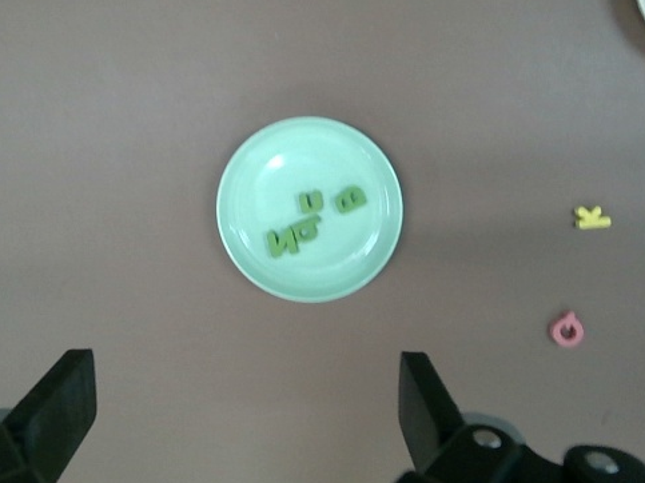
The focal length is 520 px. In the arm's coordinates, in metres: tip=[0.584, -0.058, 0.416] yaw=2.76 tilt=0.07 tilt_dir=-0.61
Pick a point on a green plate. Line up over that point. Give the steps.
Green plate: pixel (309, 200)
Where the gripper would land: (296, 213)
Error right in the image ≈ 0.015 m
Error up in the image ≈ 0.015 m
Image right, in the arm's axes = (cos(yaw), sin(yaw)) = (cos(2.76), sin(2.76)) = (-0.928, 0.372)
Image up, in the arm's axes = (-sin(yaw), cos(yaw)) = (-0.372, -0.928)
Move = error right × image right + error up × image up = 0.015 × (-0.928, 0.372) + 0.015 × (-0.372, -0.928) = (-0.019, -0.008) m
New position = tip + move = (0.584, -0.058) + (-0.019, -0.008) = (0.565, -0.066) m
Distance to move = √((-0.019)² + (-0.008)²) = 0.021 m
Lined up before moving (within 0.02 m)? 0.021 ≥ 0.02, so no
